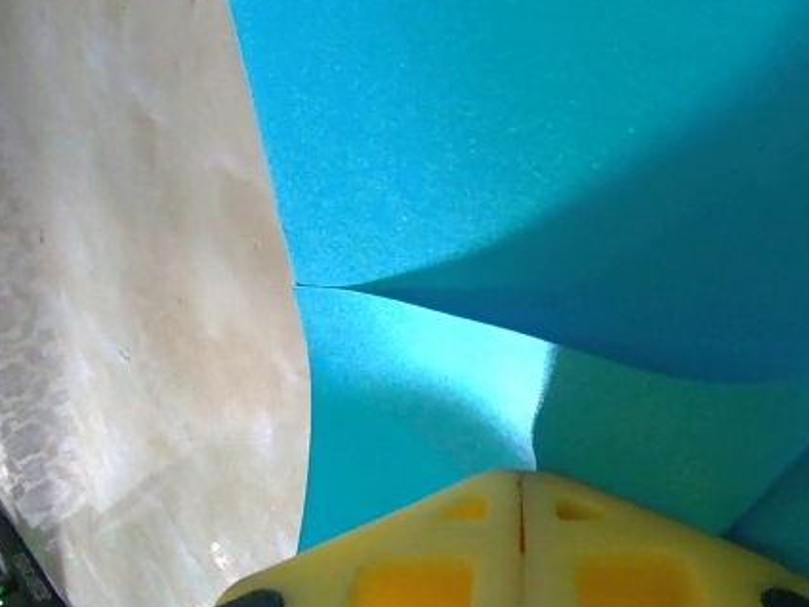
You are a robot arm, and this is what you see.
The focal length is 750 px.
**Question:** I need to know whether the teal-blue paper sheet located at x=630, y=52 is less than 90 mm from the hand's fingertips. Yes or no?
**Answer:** Yes

